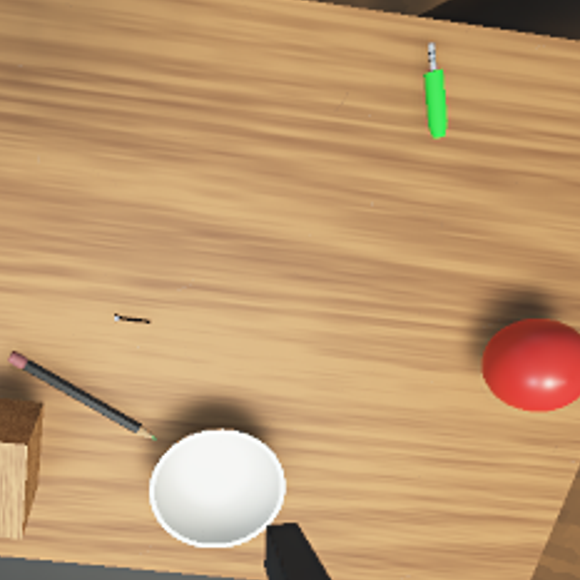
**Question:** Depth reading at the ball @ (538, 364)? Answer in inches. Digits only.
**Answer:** 14.5

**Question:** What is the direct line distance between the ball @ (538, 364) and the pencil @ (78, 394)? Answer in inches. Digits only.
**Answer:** 10.7

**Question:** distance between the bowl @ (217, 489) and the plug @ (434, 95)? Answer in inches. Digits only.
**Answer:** 10.7

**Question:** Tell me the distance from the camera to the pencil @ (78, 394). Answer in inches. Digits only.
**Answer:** 13.6

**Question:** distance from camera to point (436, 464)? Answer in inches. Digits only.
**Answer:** 16.9

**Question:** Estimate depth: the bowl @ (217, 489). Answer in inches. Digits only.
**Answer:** 15.3

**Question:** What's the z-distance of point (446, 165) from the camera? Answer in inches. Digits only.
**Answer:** 15.2

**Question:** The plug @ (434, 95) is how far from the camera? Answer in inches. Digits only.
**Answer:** 14.4

